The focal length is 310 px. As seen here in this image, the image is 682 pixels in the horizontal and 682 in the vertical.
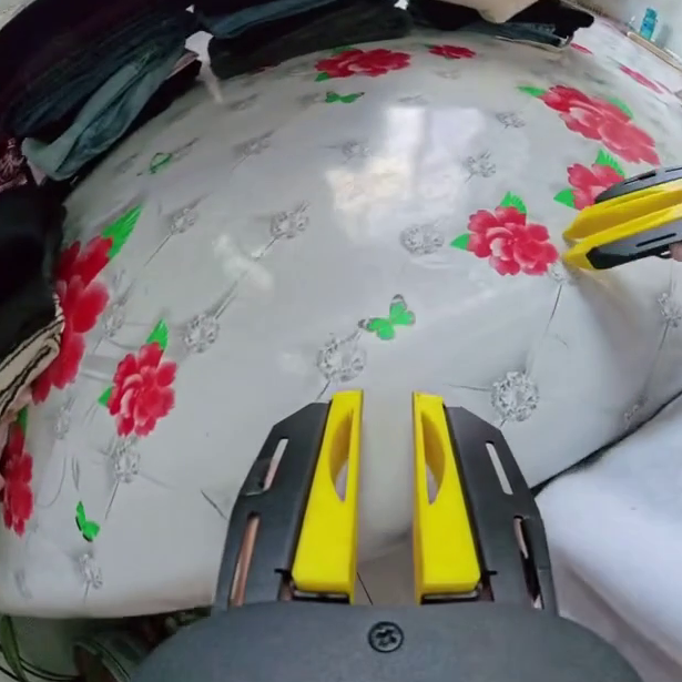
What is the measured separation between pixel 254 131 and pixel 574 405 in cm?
49.2

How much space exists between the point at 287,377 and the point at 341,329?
0.182 ft

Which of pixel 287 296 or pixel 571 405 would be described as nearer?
pixel 571 405

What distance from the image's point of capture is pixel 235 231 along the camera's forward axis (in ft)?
1.02

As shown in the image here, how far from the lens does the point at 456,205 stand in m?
0.28

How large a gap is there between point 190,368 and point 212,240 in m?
0.14

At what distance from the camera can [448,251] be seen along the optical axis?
26.2 centimetres

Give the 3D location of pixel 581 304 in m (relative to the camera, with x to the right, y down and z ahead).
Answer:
(0.210, -0.041, 0.224)

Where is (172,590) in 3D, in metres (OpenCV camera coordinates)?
(-0.159, 0.204, 0.195)

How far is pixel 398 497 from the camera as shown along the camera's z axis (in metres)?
0.19

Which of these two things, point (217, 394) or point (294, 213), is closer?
point (217, 394)

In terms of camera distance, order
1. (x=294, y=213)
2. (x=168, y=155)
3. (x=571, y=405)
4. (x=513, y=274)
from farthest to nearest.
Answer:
(x=168, y=155) > (x=294, y=213) > (x=513, y=274) > (x=571, y=405)

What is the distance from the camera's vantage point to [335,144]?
1.120ft

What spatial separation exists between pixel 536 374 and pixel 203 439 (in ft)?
0.88

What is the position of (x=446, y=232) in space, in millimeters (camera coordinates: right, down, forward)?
(93, -103, 270)

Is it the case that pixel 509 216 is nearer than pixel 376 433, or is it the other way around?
pixel 376 433

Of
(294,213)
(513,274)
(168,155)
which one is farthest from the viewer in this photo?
(168,155)

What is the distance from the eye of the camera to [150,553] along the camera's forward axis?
201 millimetres

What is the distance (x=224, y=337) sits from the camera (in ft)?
0.87

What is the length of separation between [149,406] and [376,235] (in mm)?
255

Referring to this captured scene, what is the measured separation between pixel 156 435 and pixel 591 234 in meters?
0.43

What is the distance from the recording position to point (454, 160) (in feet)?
1.01

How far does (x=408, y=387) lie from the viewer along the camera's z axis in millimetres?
221
